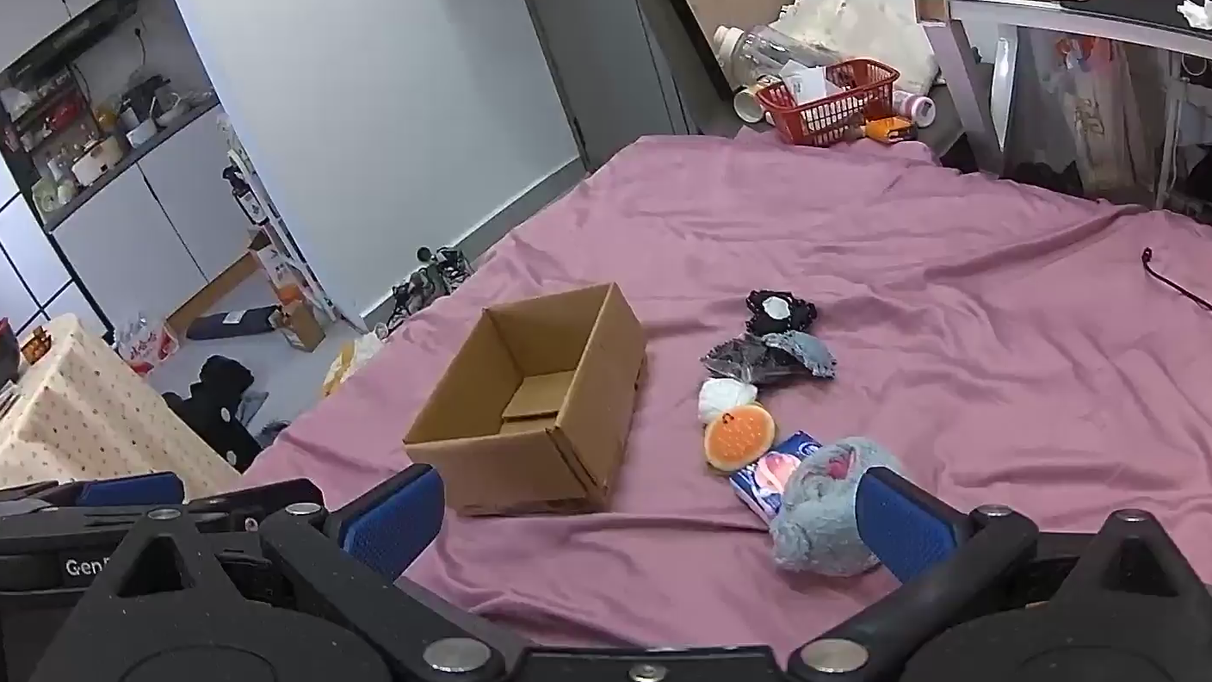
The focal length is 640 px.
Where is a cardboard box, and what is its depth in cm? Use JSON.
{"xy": [531, 356], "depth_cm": 65.5}
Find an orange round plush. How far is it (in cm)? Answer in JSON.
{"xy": [741, 433], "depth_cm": 47.5}
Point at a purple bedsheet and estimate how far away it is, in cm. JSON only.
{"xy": [999, 332], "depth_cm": 50.4}
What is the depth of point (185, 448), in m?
0.789
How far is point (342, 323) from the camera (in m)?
1.789
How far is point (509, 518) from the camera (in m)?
0.505
